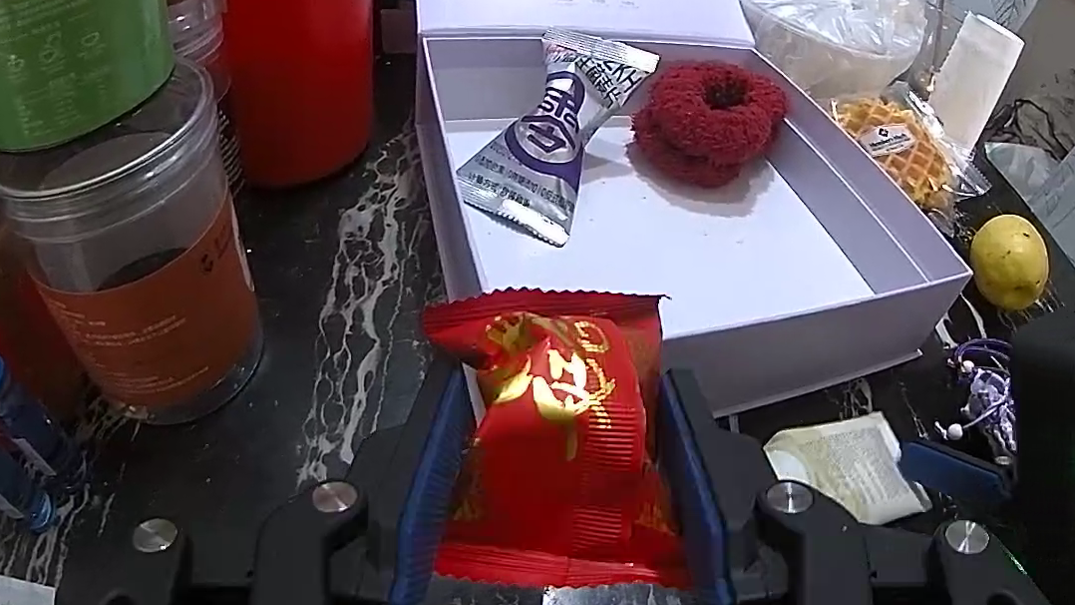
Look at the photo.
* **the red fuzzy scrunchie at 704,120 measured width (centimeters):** 7
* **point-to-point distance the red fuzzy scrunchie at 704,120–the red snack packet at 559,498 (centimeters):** 26
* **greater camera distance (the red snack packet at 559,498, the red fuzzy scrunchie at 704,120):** red fuzzy scrunchie
